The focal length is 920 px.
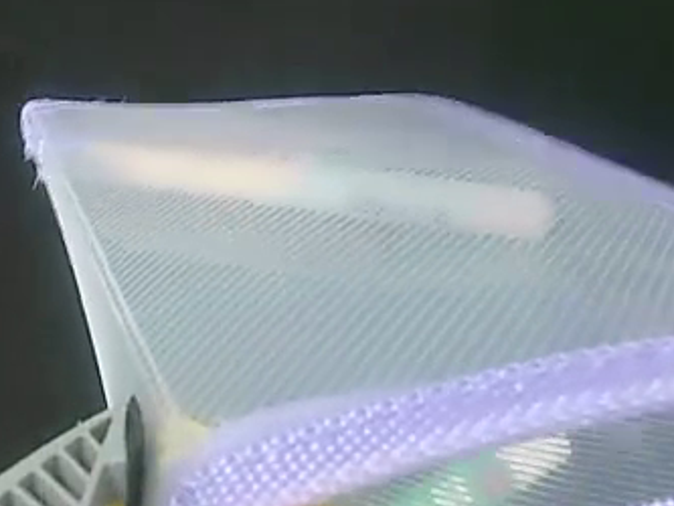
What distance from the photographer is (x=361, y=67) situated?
30.7cm

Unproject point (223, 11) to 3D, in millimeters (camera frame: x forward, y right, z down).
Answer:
(299, -37, -78)

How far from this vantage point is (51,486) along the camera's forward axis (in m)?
0.107

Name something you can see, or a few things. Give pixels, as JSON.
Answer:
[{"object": "lavender mesh pouch", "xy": [415, 278]}]

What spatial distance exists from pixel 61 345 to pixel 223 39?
111mm

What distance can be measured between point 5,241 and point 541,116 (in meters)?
0.180

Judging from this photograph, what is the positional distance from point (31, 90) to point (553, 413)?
224mm

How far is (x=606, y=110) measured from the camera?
322mm

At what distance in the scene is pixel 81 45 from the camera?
28.9 cm

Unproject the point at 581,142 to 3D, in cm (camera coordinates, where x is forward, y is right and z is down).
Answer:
(32.0, 8.1, -3.6)

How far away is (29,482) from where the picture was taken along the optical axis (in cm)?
10.9

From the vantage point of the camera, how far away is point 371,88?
30.7 cm

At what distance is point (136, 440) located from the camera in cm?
12.6

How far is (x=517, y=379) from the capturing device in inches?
4.39
